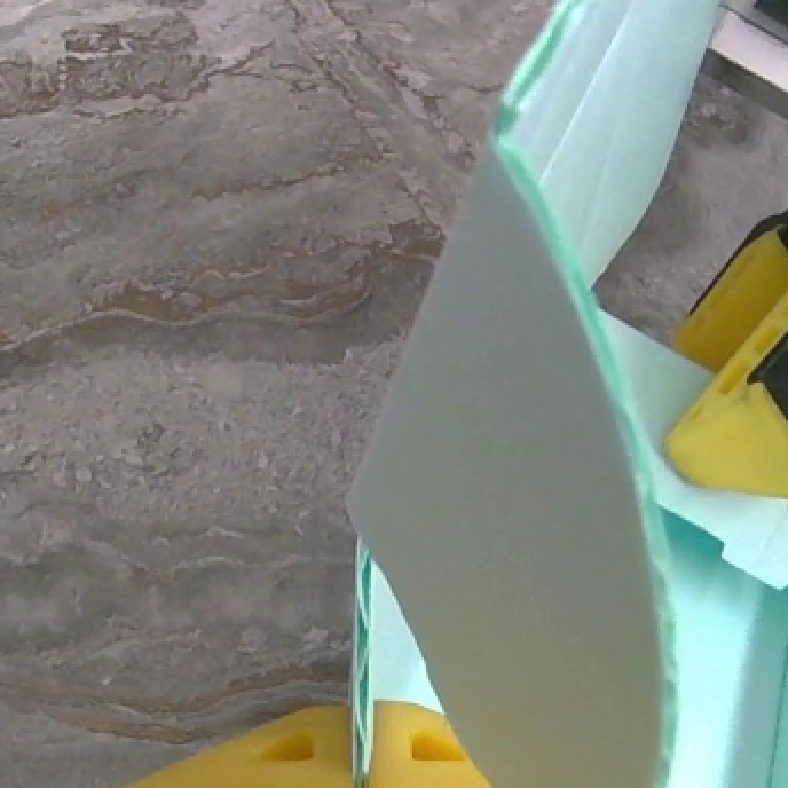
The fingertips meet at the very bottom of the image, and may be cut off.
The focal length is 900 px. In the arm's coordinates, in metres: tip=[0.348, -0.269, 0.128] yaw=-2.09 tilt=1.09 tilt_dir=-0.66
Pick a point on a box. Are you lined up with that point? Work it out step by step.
Box: pixel (516, 560)
Spot straight below the gripper: (356, 761)
Offset right in the image ≈ 0.000 m
Offset up in the image ≈ 0.001 m
Image right, in the arm's axes = (cos(yaw), sin(yaw)) = (cos(-2.09), sin(-2.09)) = (-0.496, -0.868)
Image up, in the arm's axes = (-sin(yaw), cos(yaw)) = (0.868, -0.496)
Move = offset right × image right + offset up × image up = 0.000 × (-0.496, -0.868) + 0.001 × (0.868, -0.496) = (0.001, 0.000) m
New position = tip + move = (0.348, -0.269) + (0.001, 0.000) = (0.349, -0.269) m
Length of the move = √(0.001² + 0.000²) = 0.001 m
Lined up (within 0.02 m)? 0.001 < 0.02, so yes
